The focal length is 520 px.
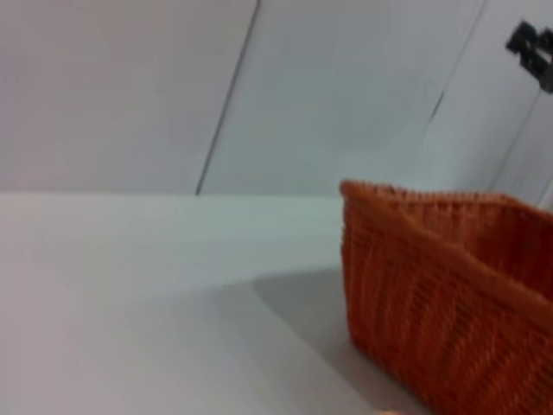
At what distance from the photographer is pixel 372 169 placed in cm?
79.9

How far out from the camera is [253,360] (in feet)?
1.222

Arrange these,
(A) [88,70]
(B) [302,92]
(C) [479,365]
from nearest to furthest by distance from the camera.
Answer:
(C) [479,365]
(A) [88,70]
(B) [302,92]

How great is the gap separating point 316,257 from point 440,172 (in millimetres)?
454

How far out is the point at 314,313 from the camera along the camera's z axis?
46.3 centimetres

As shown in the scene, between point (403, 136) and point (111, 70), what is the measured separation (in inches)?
19.10

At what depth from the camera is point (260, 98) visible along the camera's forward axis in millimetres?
578

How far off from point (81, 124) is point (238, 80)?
16.5 centimetres

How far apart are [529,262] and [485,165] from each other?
0.508 m

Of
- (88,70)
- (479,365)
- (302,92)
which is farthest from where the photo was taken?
(302,92)

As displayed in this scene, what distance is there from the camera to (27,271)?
37.3 centimetres

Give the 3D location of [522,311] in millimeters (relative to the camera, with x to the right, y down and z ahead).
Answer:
(148, 60, 314)

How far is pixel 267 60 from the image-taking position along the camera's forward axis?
0.555 m

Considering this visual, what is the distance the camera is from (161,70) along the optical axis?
48.4 centimetres

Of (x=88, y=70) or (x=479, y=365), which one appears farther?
(x=88, y=70)

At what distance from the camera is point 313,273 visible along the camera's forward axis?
1.752 ft

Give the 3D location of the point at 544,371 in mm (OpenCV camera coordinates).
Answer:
(160, 95, 311)

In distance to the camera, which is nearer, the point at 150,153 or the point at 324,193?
the point at 150,153

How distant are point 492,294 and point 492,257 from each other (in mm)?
275

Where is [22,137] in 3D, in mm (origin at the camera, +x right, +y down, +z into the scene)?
(-208, -60, 444)

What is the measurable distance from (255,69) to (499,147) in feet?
2.201

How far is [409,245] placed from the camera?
365mm
